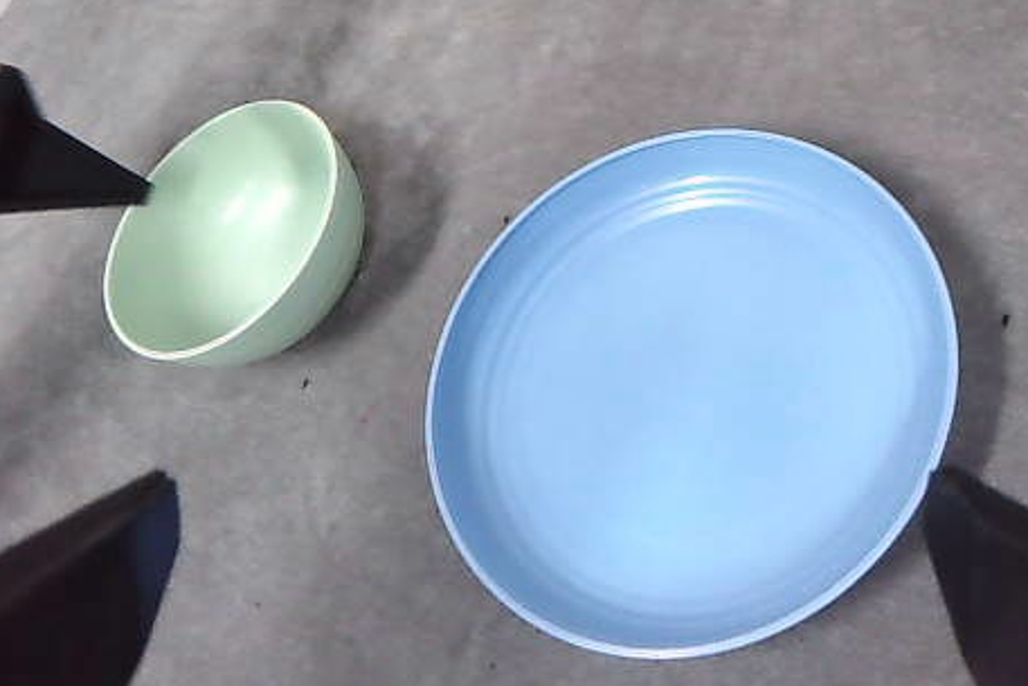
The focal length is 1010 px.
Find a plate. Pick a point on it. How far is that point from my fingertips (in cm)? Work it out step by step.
Where the fingertips would meet: pixel (559, 501), depth ≈ 12.3 cm
Plate: pixel (696, 387), depth ≈ 37.7 cm
Ahead = object depth − fingertip depth = 37.7 − 12.3 = 25.4 cm
Right of the fingertips ≈ 5.3 cm
Down from the fingertips ≈ 1.9 cm
Total distance = √(ahead² + right² + down²) = √(25.4² + 5.3² + 1.9²) = 26.0 cm
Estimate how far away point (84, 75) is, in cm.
68.5
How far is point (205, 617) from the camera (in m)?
0.43
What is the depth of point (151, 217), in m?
0.52
